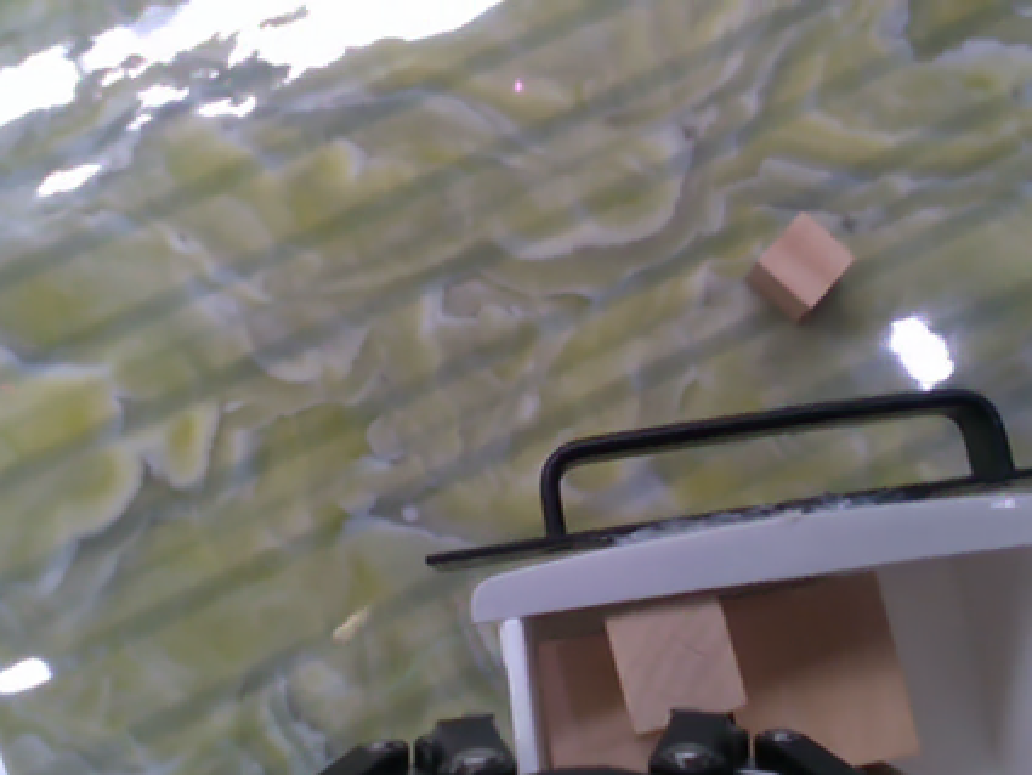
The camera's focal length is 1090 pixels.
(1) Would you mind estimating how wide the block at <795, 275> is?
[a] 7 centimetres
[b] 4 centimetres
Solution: [b] 4 centimetres
